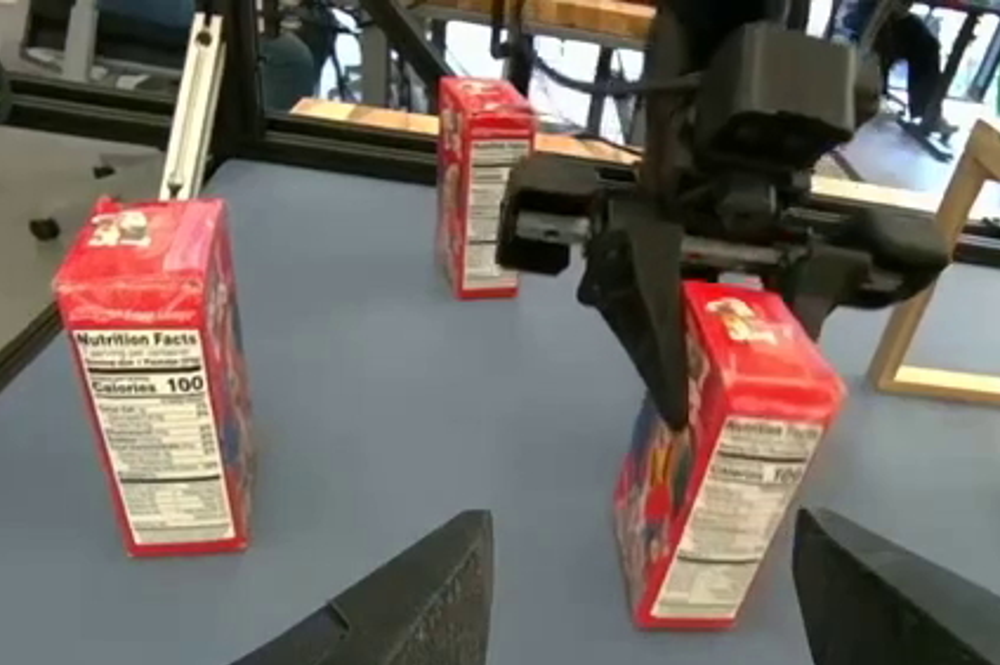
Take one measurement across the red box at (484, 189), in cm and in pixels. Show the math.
Actual size ≈ 12.9 cm
Edges: (483, 296), (487, 81)
Apparent size = √((487 - 483)² + (296 - 81)²) = 215 px
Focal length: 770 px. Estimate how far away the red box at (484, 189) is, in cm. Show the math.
Depth = focal length · actual size / apparent size = 770 · 12.9 / 215 = 46.2 cm
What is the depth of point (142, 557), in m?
0.301
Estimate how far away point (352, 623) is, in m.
0.070
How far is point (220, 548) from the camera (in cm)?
30.6
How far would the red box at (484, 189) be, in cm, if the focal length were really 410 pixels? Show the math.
Depth = focal length · actual size / apparent size = 410 · 12.9 / 215 = 24.6 cm
